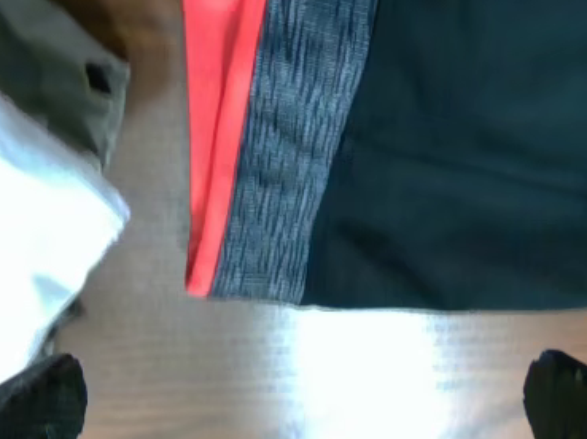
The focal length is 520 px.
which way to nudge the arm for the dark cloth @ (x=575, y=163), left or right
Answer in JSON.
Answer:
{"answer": "right"}
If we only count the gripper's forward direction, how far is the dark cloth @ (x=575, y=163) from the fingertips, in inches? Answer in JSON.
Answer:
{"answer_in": 5}
